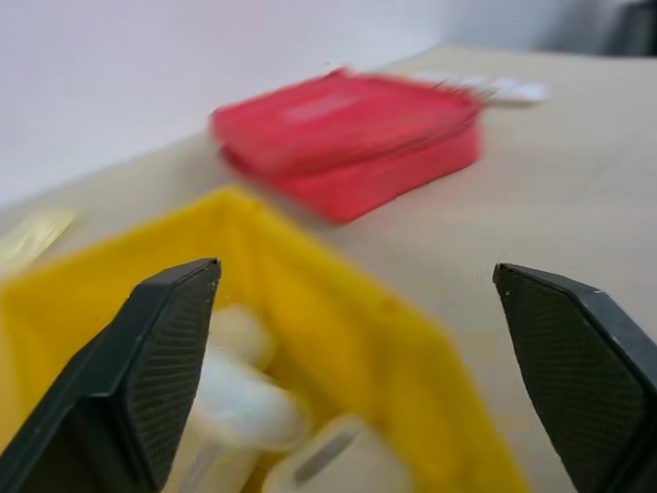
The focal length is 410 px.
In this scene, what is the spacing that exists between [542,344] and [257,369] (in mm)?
142

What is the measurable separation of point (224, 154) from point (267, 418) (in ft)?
1.15

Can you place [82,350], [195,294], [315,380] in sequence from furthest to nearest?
[315,380] → [195,294] → [82,350]

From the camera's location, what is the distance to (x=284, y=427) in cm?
15.7

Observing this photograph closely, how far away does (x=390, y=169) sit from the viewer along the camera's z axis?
0.30 m

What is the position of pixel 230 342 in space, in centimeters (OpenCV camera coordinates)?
(-4.6, 4.5, 19.0)

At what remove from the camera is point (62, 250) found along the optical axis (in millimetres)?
333

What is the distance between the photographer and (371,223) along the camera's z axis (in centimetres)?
31.2

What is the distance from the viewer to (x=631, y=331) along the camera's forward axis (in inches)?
2.47

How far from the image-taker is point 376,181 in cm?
30.1

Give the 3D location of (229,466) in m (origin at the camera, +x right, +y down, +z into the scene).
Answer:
(-0.037, 0.083, 0.151)

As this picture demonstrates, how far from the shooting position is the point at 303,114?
1.181 ft

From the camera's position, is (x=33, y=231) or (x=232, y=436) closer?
(x=232, y=436)

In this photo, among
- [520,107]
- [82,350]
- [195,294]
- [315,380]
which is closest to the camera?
[82,350]

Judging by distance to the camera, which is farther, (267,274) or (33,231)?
(33,231)

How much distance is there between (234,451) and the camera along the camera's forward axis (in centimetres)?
15.2

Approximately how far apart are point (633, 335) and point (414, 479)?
0.11m

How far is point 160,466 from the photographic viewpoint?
64 mm

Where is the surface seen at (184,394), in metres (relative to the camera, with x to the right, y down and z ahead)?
(-0.026, 0.027, 0.073)

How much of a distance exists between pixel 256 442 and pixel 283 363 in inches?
2.22

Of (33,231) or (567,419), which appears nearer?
(567,419)

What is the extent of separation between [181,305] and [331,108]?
12.36 inches

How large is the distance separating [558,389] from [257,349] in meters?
0.14
